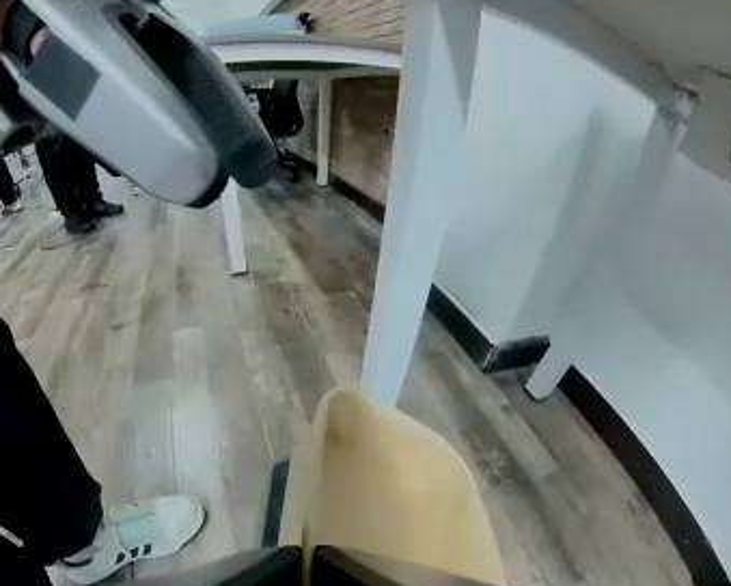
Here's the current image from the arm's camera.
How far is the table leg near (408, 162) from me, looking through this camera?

13 inches

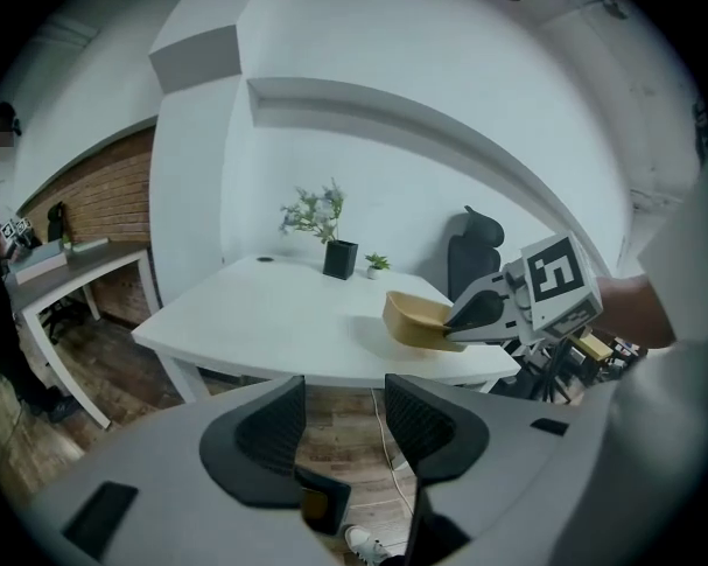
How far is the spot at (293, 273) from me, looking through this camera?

23 inches

